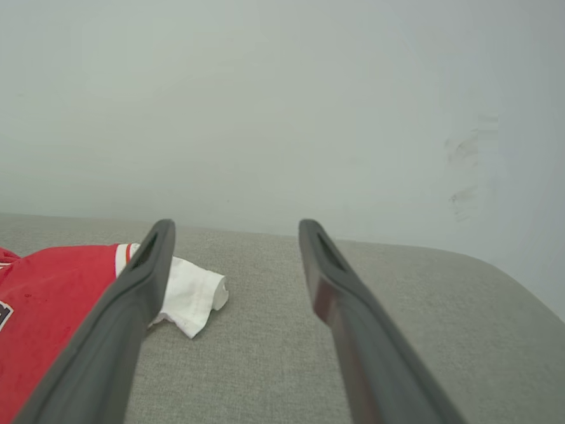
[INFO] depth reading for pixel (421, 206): 65.2 centimetres.
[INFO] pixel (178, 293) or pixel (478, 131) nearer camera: Pixel (178, 293).
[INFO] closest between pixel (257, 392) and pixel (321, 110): Pixel (257, 392).
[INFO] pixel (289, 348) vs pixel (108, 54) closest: Pixel (289, 348).
